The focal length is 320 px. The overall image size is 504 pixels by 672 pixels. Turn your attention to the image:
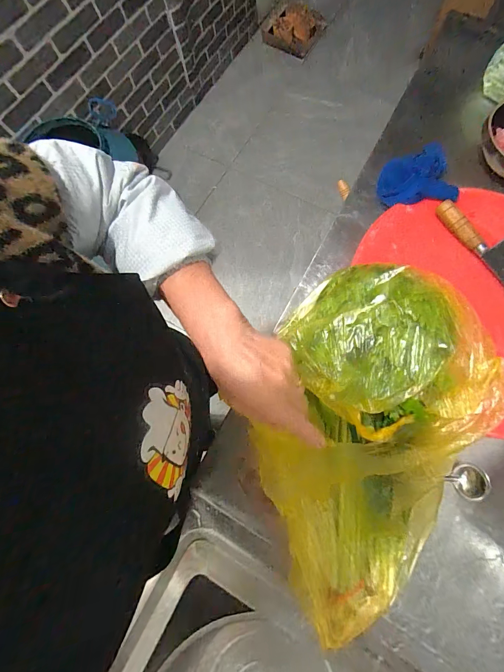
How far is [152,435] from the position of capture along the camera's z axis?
10.25 inches

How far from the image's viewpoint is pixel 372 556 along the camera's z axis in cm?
42.6

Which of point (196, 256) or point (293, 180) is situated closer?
point (196, 256)

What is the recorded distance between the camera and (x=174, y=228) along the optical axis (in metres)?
0.321

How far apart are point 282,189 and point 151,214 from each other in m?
1.281

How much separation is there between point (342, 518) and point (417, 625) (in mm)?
188

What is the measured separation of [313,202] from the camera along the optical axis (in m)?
1.397

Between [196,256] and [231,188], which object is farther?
[231,188]

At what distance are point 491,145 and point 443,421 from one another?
55.1cm

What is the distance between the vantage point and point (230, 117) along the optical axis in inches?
54.19

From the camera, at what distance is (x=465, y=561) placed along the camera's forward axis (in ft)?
1.543

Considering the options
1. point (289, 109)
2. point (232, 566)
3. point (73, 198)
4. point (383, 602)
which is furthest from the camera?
point (289, 109)

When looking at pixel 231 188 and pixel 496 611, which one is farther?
pixel 231 188

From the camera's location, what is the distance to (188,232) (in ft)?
1.060

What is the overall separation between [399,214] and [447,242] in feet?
0.296

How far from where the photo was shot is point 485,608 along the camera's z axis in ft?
1.500

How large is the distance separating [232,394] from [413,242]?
0.400 m

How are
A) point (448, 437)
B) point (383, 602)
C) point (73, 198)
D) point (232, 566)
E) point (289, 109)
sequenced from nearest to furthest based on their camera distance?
point (73, 198), point (448, 437), point (383, 602), point (232, 566), point (289, 109)

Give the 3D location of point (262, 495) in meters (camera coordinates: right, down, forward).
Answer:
(0.021, 0.226, 0.523)

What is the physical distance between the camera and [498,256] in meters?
0.470

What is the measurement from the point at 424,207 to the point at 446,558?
20.61 inches

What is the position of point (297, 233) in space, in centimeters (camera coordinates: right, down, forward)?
(20.8, -47.0, 138.4)

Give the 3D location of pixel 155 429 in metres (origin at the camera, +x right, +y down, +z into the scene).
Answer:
(-0.070, 0.065, 0.265)
